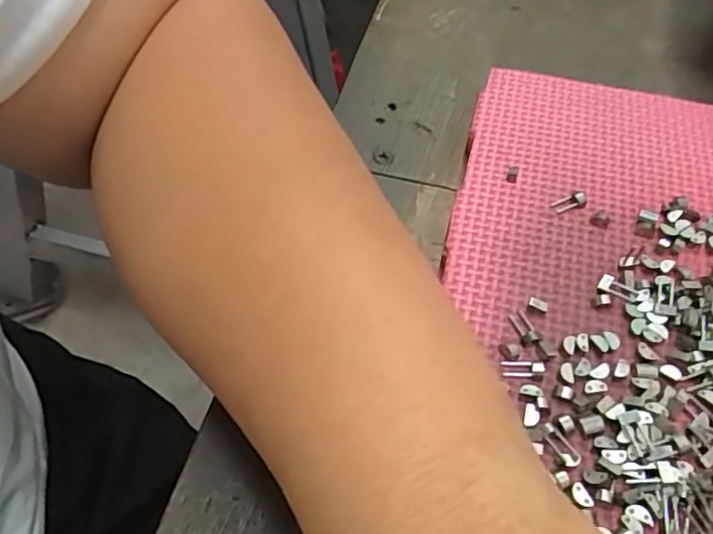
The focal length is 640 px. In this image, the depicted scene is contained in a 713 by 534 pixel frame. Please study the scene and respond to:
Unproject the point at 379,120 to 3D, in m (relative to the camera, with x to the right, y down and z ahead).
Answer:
(0.010, -0.064, 0.282)

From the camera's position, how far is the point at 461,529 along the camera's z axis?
0.109 meters

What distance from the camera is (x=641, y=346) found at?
0.196 metres

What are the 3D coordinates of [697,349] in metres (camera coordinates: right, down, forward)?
(0.104, 0.025, 0.196)

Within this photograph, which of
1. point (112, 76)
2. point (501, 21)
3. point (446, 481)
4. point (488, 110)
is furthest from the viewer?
point (501, 21)

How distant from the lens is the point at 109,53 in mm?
197

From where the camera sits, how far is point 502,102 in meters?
0.266

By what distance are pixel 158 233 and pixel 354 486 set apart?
0.098m

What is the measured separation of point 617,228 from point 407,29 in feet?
0.513

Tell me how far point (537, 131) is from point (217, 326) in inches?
6.51

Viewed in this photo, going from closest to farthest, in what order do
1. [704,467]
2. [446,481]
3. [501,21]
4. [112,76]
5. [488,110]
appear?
[446,481] < [704,467] < [112,76] < [488,110] < [501,21]

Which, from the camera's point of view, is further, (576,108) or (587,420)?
(576,108)

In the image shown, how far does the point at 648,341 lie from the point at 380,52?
0.186 meters

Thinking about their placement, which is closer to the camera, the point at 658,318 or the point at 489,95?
the point at 658,318

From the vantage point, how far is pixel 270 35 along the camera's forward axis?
221 millimetres

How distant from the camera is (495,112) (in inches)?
10.31

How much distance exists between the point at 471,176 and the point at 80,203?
1.018 metres

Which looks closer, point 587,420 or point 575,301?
point 587,420

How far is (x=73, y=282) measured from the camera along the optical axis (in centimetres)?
99.9

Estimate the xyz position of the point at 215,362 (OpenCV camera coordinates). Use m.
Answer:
(-0.034, 0.023, 0.154)

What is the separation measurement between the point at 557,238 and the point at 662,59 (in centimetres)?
15.6

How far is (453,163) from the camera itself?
0.264m

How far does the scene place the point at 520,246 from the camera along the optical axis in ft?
0.730
